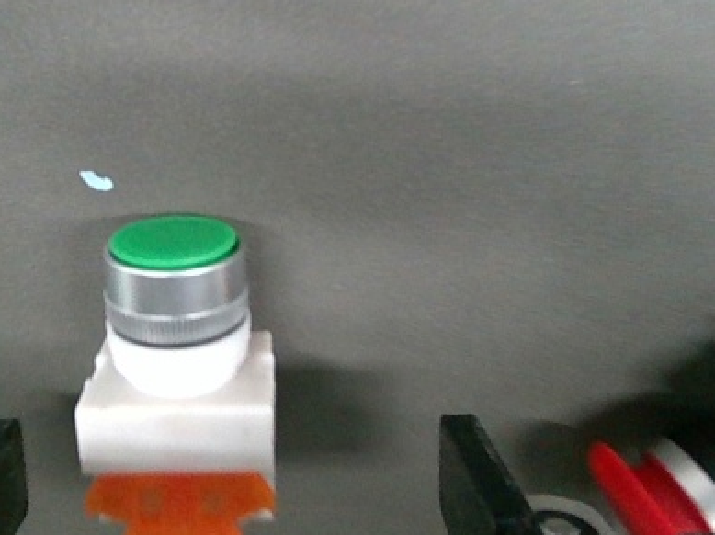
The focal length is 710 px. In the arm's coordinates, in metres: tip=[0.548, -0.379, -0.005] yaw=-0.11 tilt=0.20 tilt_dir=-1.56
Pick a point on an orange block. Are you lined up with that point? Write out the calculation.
Orange block: at (182, 513)
Going straight down, the gripper lands at: (234, 464)
Offset right in the image ~ -0.009 m
Offset up in the image ~ 0.009 m (as if seen from straight overhead; perspective puts the point's pixel below the landing spot)
Image right, in the arm's axes = (cos(yaw), sin(yaw)) = (cos(-0.11), sin(-0.11)) = (0.994, -0.110)
Image up, in the arm's axes = (-sin(yaw), cos(yaw)) = (0.110, 0.994)
Move = offset right * image right + offset up * image up = -0.009 * (0.994, -0.110) + 0.009 * (0.110, 0.994) = (-0.008, 0.010) m
Target = tip + move = (0.548, -0.379) + (-0.008, 0.010) = (0.540, -0.369) m
Distance to move = sqrt((-0.008)**2 + 0.010**2) = 0.013 m
Lined up (within 0.02 m)? 0.013 < 0.02, so yes
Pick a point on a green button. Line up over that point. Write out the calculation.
Green button: at (170, 241)
Going straight down, the gripper lands at: (234, 464)
Offset right in the image ~ -0.010 m
Offset up in the image ~ 0.060 m
Image right, in the arm's axes = (cos(yaw), sin(yaw)) = (cos(-0.11), sin(-0.11)) = (0.994, -0.110)
Image up, in the arm's axes = (-sin(yaw), cos(yaw)) = (0.110, 0.994)
Move = offset right * image right + offset up * image up = -0.010 * (0.994, -0.110) + 0.060 * (0.110, 0.994) = (-0.003, 0.061) m
Target = tip + move = (0.548, -0.379) + (-0.003, 0.061) = (0.545, -0.318) m
Distance to move = sqrt((-0.003)**2 + 0.061**2) = 0.061 m
Lined up to begin with (within 0.02 m)? 0.061 >= 0.02, so no
